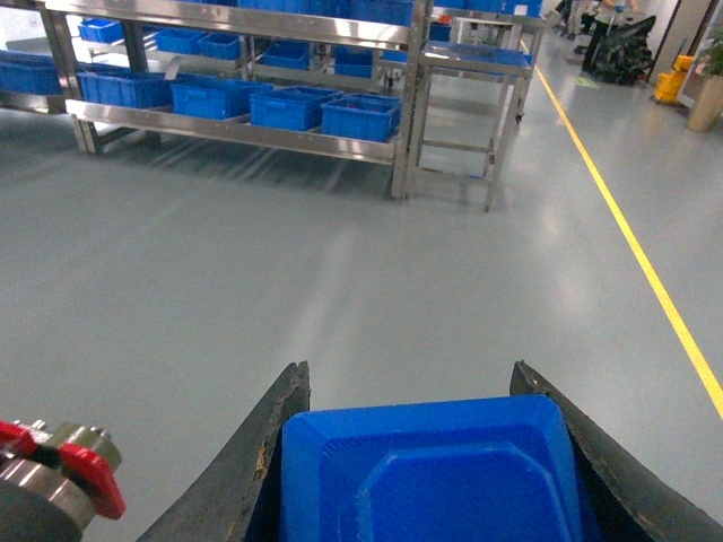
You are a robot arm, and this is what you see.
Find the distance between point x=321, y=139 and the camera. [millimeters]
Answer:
~2353 millimeters.
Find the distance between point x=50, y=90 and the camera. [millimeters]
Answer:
~2556 millimeters.
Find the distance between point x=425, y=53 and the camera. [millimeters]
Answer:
~2246 millimeters.
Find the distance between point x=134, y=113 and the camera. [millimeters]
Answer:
~2456 millimeters.
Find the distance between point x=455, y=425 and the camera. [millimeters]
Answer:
~65 millimeters.
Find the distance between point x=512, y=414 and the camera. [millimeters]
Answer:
~70 millimeters.
